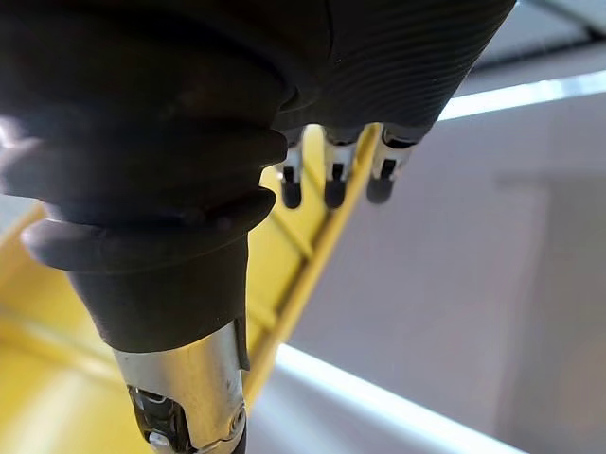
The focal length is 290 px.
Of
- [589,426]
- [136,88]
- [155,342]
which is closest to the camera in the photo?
[136,88]

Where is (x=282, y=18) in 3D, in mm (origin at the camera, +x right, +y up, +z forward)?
(-2, 38, 49)

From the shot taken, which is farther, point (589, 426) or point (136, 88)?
point (589, 426)

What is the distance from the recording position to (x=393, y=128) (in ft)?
0.32

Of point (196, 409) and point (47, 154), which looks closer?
point (47, 154)

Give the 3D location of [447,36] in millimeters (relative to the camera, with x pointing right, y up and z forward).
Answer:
(32, 43, 60)

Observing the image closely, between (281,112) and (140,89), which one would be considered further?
(281,112)

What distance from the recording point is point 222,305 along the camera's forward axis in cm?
7.4

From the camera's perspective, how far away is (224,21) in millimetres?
45

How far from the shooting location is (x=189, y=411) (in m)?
0.08

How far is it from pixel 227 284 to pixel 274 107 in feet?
0.14

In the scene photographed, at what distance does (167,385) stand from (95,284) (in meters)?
0.03

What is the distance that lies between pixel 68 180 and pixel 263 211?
0.119 ft

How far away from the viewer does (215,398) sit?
0.08 meters

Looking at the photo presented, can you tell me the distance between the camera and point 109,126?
0.144 ft

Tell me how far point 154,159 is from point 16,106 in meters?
0.02

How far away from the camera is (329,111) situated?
8.1 cm

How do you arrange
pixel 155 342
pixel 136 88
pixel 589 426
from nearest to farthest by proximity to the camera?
pixel 136 88
pixel 155 342
pixel 589 426

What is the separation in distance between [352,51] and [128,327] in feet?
0.26

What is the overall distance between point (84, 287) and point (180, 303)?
0.02m

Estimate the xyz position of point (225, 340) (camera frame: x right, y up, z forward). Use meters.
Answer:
(-0.019, -0.028, 0.079)

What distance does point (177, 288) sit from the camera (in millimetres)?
65

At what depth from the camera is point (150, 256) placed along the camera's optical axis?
5.4 centimetres
